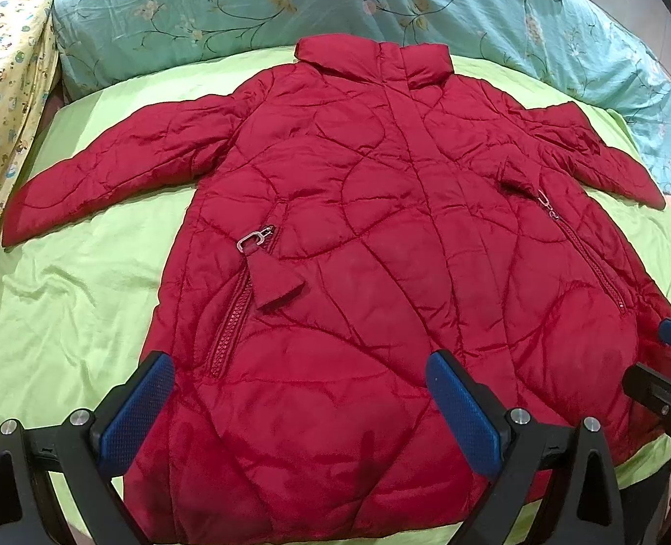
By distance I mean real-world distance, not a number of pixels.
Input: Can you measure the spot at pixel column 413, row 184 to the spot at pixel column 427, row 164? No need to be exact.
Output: around 5 cm
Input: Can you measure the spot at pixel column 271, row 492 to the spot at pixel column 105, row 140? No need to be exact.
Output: around 46 cm
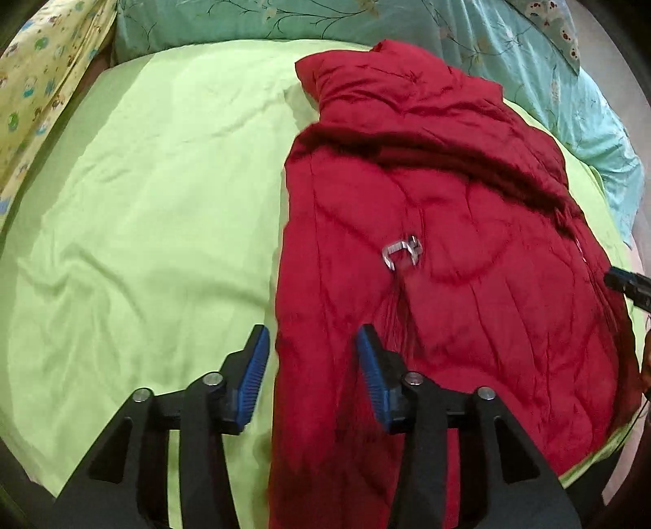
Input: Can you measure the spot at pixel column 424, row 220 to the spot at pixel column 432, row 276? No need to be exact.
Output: around 5 cm
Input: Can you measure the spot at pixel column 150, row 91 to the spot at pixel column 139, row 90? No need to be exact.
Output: around 3 cm
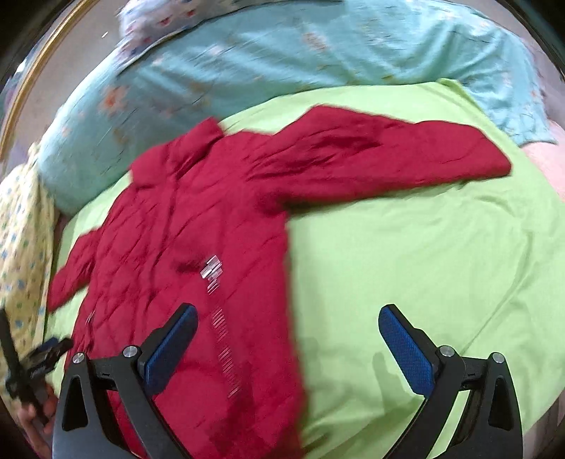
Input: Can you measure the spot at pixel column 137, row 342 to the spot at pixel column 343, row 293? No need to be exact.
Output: around 28 cm
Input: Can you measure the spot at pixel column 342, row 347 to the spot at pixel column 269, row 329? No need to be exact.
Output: around 7 cm
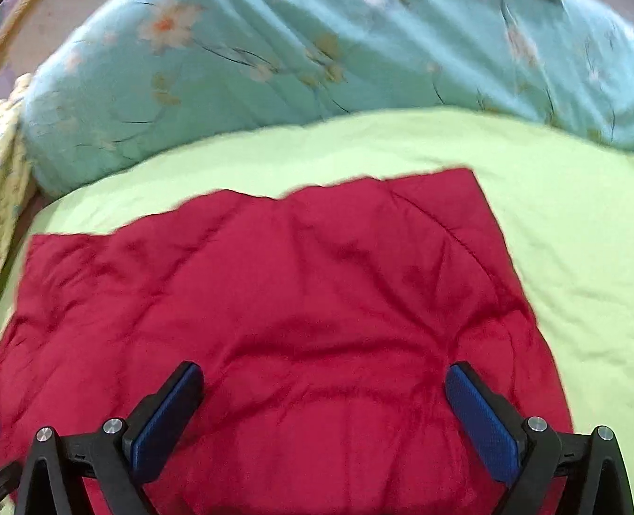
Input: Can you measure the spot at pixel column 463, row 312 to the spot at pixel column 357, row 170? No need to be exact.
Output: around 25 cm
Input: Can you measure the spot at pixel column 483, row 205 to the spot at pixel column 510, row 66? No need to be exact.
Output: around 37 cm
